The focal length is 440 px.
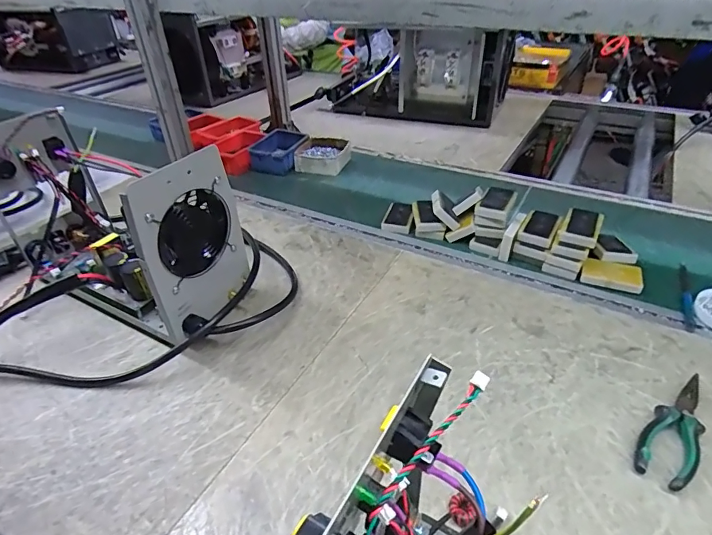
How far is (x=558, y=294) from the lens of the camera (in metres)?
0.66

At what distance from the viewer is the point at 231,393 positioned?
538mm

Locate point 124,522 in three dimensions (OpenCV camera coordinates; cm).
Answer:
(-22.2, 24.4, 41.8)

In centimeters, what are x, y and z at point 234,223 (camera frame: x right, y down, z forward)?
(-16.8, -6.1, 61.0)

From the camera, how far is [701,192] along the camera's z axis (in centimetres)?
87.6

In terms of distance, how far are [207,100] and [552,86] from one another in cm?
107.7

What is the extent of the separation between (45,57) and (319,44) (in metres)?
1.08

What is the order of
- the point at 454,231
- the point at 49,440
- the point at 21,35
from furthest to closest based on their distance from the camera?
the point at 21,35 → the point at 454,231 → the point at 49,440

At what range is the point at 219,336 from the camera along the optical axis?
1.987 feet

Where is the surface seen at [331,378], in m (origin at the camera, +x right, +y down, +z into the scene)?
(-0.031, 0.139, 0.553)

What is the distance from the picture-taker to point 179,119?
0.97 meters

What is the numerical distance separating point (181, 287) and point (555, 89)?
130.9 centimetres

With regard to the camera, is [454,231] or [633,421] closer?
[633,421]

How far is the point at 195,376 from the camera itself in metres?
0.56

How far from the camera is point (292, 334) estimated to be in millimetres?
614

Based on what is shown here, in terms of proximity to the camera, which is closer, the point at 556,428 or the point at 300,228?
the point at 556,428

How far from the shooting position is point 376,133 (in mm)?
1219

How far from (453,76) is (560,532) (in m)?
1.09

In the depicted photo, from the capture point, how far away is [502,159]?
1030mm

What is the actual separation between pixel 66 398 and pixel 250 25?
1.32 metres

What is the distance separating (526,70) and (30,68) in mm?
1951

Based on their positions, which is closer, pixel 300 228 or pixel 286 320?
pixel 286 320

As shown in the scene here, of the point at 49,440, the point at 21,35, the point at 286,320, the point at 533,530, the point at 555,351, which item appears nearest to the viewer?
the point at 533,530
